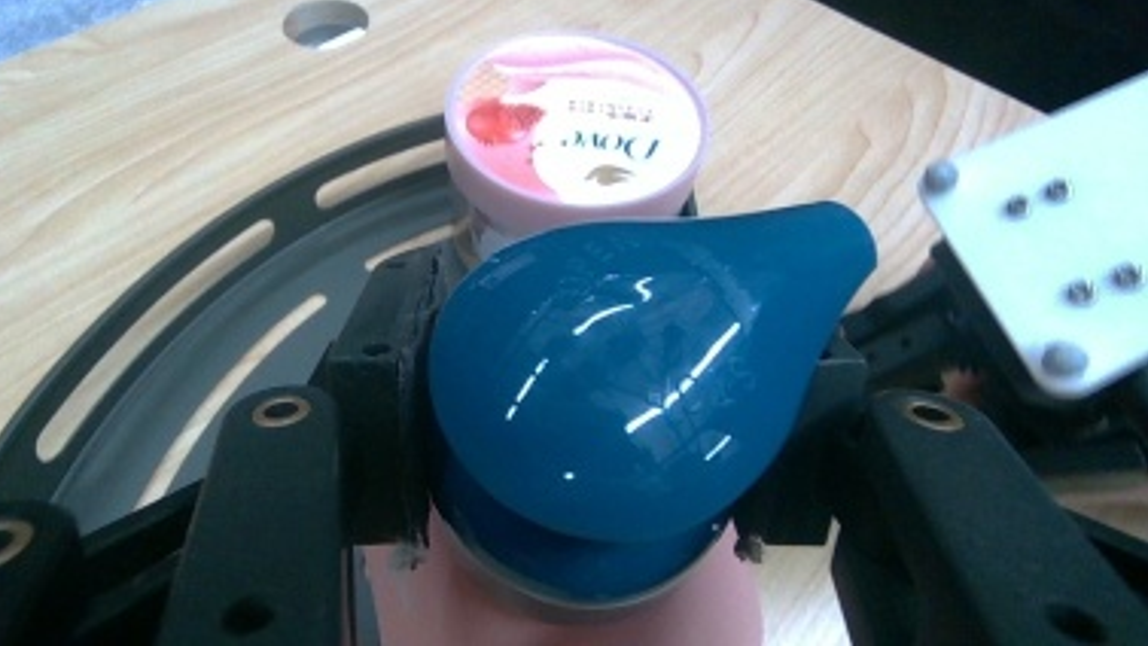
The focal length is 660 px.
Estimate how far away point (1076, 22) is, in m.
0.92
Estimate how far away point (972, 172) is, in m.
0.14
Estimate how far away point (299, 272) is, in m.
0.28
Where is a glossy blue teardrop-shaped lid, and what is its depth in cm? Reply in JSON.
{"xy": [631, 333], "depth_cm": 7.4}
